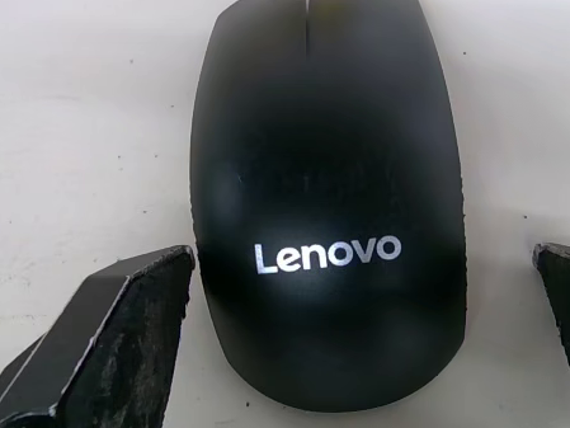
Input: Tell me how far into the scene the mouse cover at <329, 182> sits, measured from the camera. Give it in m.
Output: 0.090 metres
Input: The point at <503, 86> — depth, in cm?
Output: 11.2 centimetres
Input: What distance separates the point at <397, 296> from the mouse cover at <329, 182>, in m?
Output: 0.024 metres
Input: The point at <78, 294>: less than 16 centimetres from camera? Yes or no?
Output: Yes
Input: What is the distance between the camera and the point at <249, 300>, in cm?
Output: 9.0 centimetres
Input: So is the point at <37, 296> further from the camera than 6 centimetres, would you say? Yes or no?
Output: Yes
